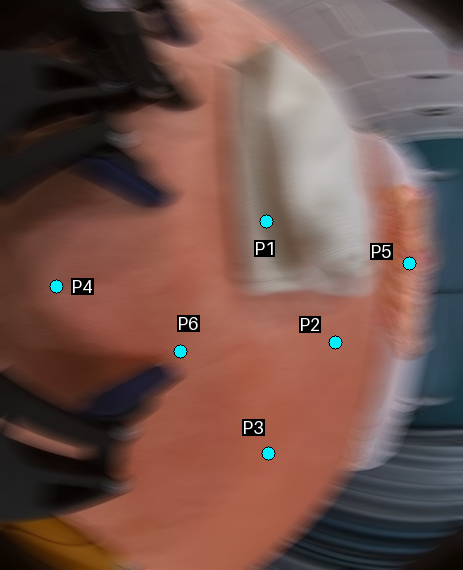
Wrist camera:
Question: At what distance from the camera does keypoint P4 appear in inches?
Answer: 3.0

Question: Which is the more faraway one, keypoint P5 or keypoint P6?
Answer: keypoint P5

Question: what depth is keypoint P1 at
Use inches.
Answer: 5.5

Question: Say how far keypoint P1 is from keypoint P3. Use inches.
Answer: 9.1

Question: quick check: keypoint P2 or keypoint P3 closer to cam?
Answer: keypoint P3

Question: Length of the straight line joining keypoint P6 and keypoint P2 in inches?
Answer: 10.1

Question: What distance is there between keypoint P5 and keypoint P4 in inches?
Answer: 39.5

